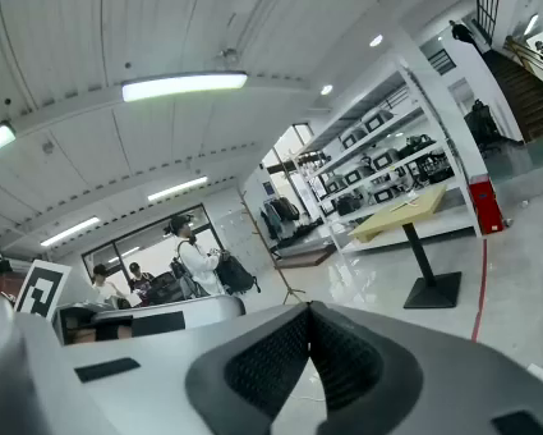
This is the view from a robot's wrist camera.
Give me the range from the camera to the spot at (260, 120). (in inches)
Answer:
Maybe 133.2 in.
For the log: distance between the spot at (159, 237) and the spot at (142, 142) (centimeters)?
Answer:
Straight line: 293.2 cm.
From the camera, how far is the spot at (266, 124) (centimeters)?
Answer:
361.8 cm or so.
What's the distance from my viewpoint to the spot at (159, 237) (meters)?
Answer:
Its depth is about 4.763 m.
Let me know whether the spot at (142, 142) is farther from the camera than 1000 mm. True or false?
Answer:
True
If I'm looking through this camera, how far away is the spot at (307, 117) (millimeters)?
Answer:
Its depth is about 7067 mm.
